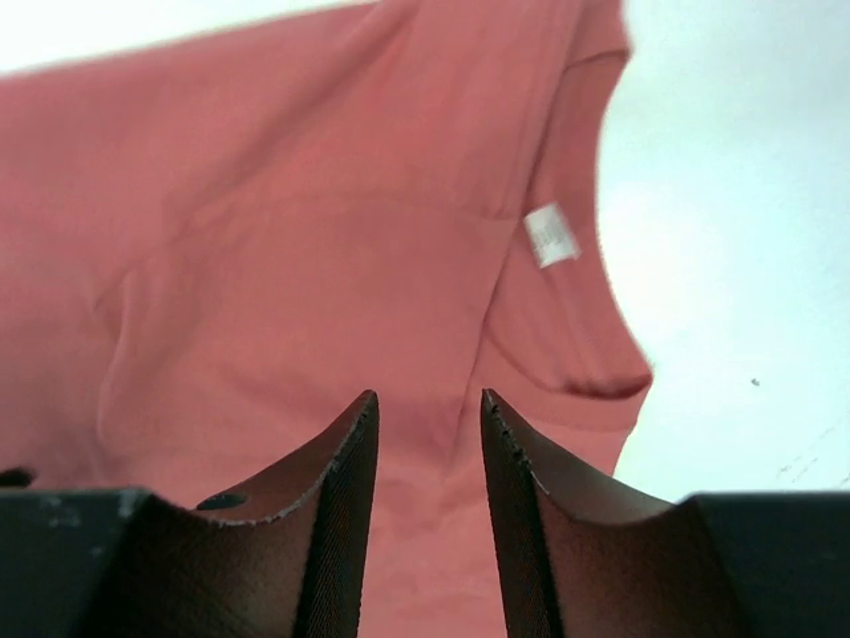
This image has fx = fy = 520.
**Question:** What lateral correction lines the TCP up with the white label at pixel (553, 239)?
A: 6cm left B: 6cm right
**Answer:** B

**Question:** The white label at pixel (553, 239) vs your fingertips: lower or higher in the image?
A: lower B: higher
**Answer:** B

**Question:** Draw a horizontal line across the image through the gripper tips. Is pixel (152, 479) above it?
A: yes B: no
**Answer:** B

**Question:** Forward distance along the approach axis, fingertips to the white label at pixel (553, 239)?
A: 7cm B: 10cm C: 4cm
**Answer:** B

